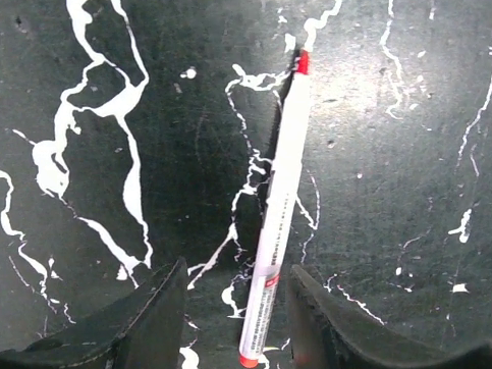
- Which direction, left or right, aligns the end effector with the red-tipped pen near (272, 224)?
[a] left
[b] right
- b
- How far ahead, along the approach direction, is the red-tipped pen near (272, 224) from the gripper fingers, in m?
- 0.009 metres
